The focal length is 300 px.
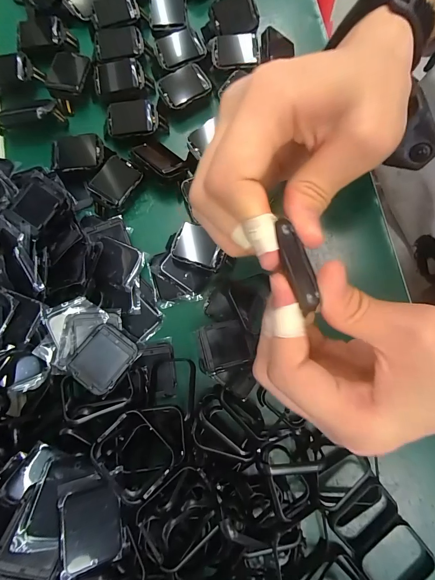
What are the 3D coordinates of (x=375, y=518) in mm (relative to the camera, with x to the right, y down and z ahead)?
(109, 157, 207)

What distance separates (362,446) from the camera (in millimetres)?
118

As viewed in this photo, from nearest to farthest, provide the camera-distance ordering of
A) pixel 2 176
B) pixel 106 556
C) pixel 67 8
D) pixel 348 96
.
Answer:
pixel 348 96
pixel 106 556
pixel 2 176
pixel 67 8

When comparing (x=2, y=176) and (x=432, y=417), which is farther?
(x=2, y=176)

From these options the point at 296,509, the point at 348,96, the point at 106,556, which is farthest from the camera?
the point at 296,509

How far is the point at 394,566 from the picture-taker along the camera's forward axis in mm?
204

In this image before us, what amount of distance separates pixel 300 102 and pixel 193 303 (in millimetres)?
154

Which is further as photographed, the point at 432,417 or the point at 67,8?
the point at 67,8

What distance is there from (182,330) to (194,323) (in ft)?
0.033

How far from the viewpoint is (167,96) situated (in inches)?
9.85

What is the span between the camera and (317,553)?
19.7 centimetres

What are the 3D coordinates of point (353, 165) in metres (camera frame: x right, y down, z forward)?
(0.056, -0.051, 0.124)

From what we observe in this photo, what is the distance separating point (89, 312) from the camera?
20.9cm

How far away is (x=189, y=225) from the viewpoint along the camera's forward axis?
0.751 feet

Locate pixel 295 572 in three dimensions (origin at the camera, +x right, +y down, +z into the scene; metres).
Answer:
(0.050, 0.179, 0.191)

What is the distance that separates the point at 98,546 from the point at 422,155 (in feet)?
0.936

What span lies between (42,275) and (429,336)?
22.8 centimetres

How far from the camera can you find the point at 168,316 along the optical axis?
0.230 metres

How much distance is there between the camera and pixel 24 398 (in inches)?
8.57

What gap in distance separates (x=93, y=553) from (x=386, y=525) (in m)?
0.185

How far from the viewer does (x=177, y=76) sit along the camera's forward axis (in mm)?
251

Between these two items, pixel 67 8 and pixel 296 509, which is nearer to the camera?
pixel 296 509

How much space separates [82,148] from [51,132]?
1.04 inches
